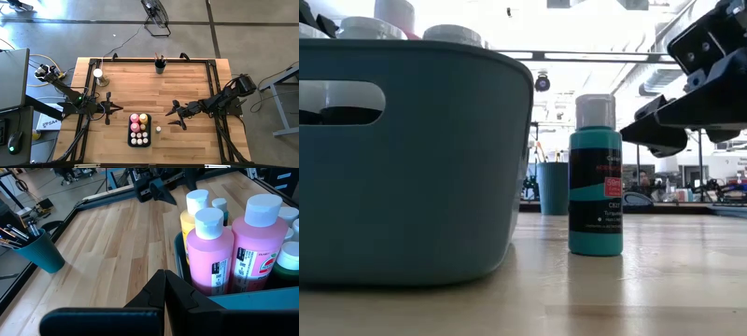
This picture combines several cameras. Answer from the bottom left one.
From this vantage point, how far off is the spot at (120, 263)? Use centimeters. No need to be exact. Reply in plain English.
Relative to the camera, the spot at (120, 263) sits at a depth of 38 centimeters.
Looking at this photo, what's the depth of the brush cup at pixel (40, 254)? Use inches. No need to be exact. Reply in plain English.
The depth of the brush cup at pixel (40, 254) is 15 inches.
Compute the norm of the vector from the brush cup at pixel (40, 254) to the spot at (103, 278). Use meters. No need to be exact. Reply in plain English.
The real-world distance between the brush cup at pixel (40, 254) and the spot at (103, 278) is approximately 0.18 meters.
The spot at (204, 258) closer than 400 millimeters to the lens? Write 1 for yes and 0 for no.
1
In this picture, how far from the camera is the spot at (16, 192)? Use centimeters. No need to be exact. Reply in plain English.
In camera coordinates, the spot at (16, 192) has a depth of 384 centimeters.
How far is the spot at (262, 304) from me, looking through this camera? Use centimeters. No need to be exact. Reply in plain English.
Looking through the camera, the spot at (262, 304) is about 18 centimeters away.
